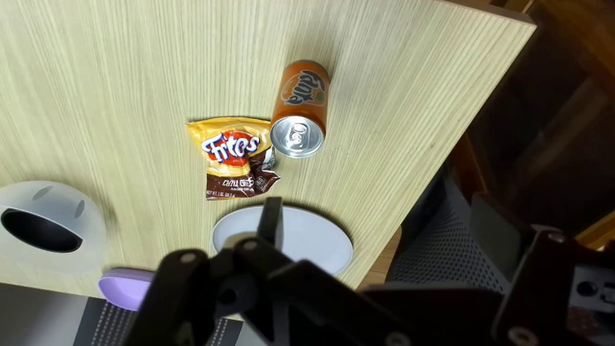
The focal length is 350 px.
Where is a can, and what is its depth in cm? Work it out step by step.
Location: (298, 133)
Edge pixels: (274, 106), (326, 111)
Size in the image = √((326 − 274)² + (111 − 106)²) = 52 px
Actual size ≈ 5.2 cm
Depth = focal length × actual size ÷ size in the image = 350 × 5.2 ÷ 52 = 35.0 cm
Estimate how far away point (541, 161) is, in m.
0.733
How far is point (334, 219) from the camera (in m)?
0.598
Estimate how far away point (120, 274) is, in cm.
78.8
